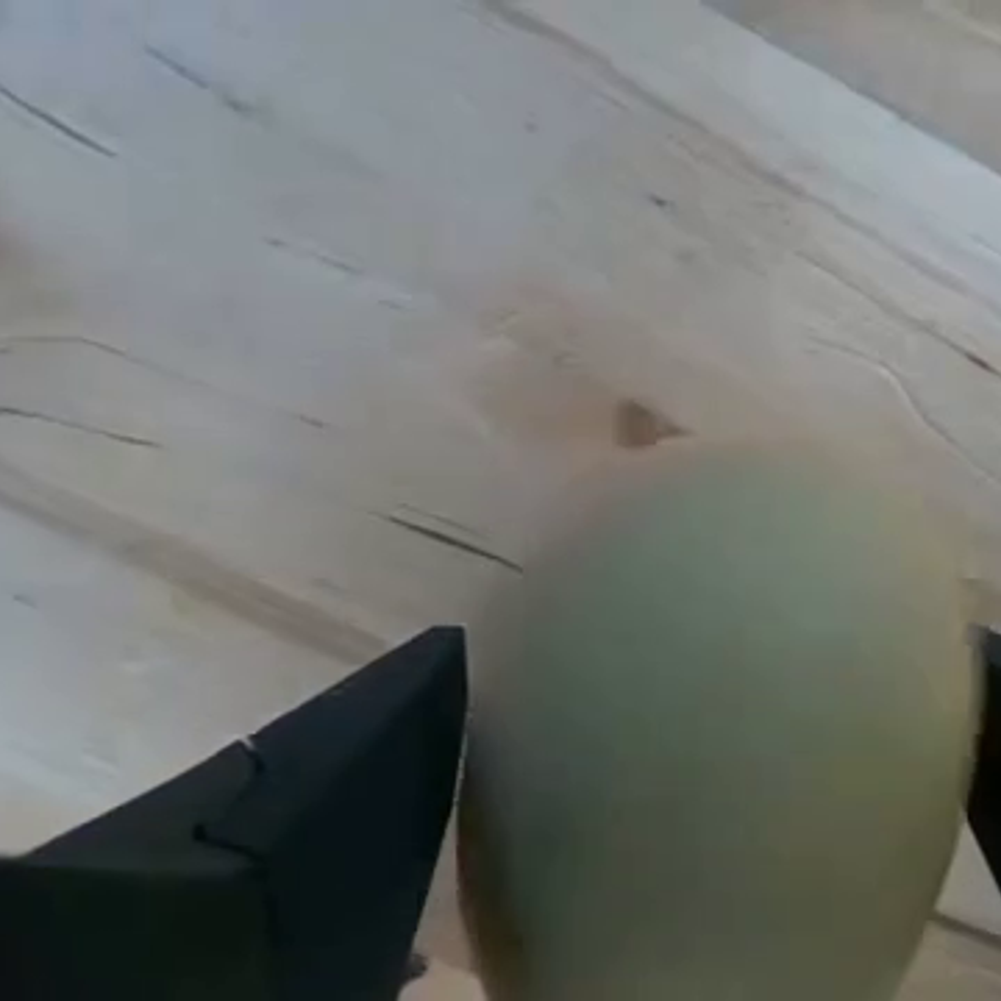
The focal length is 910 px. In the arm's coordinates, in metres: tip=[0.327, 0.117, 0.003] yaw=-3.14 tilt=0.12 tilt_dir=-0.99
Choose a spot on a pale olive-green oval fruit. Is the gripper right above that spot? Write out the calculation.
Pale olive-green oval fruit: pixel (721, 727)
Spot straight below the gripper: (716, 652)
Gap right in the image ~ 0.000 m
Gap up in the image ~ 0.005 m, after correcting for the viewing angle (in raw pixels, the point is below the landing spot)
Image right, in the arm's axes = (cos(yaw), sin(yaw)) = (cos(-3.14), sin(-3.14)) = (-1.000, -0.002)
Image up, in the arm's axes = (-sin(yaw), cos(yaw)) = (0.002, -1.000)
Move = gap right * image right + gap up * image up = 0.000 * (-1.000, -0.002) + 0.005 * (0.002, -1.000) = (0.000, -0.005) m
Goal = tip + move = (0.327, 0.117) + (0.000, -0.005) = (0.327, 0.112) m
Distance to move = sqrt(0.000**2 + (-0.005)**2) = 0.005 m
Lined up (within 0.02 m)? 0.005 < 0.02, so yes
